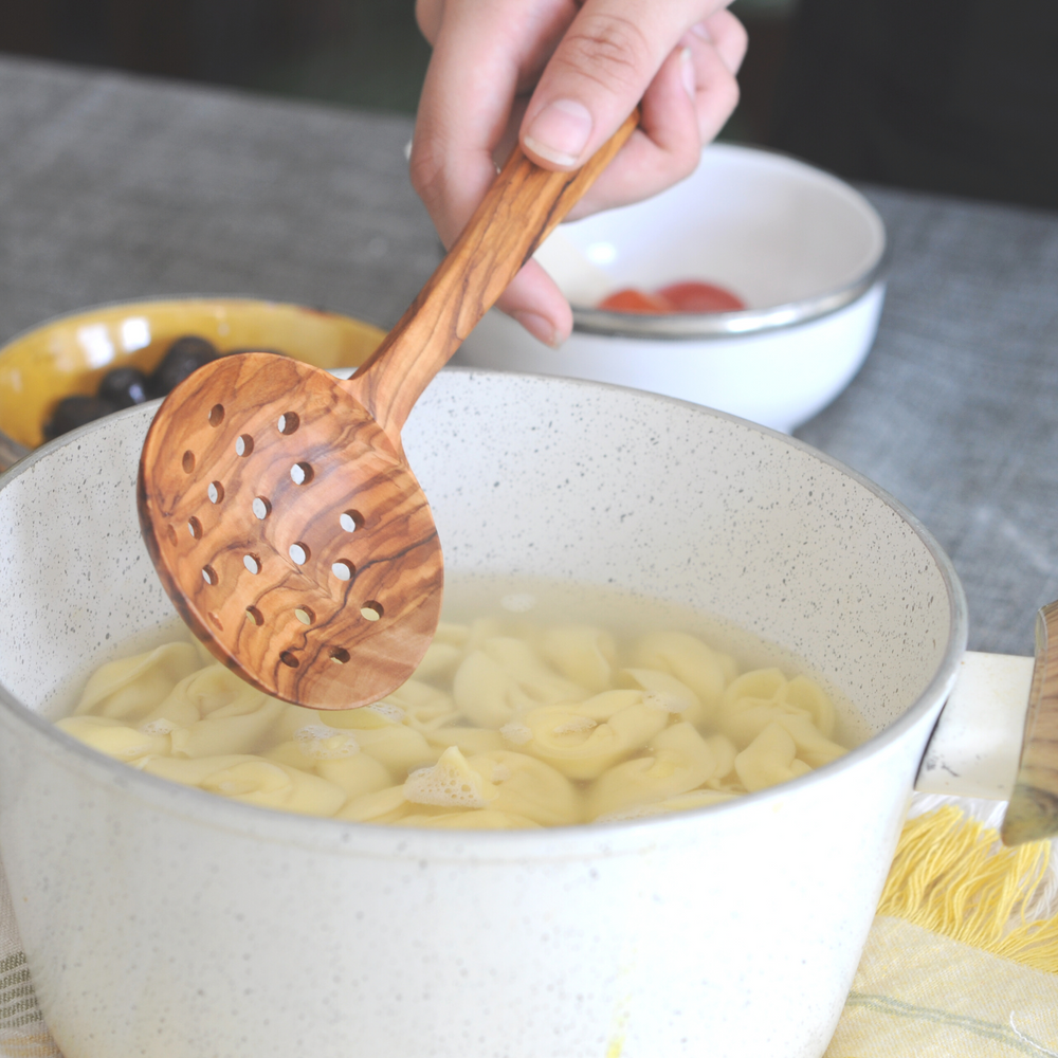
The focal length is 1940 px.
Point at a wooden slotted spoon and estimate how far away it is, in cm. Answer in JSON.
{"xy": [327, 478], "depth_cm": 40.0}
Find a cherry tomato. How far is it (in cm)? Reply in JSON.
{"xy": [699, 297], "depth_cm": 59.0}
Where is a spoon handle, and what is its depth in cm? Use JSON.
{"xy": [472, 279], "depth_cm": 41.8}
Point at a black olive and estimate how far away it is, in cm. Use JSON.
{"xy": [77, 414], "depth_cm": 54.5}
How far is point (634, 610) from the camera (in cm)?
45.7
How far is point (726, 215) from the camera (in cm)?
64.7
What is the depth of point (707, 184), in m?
0.646
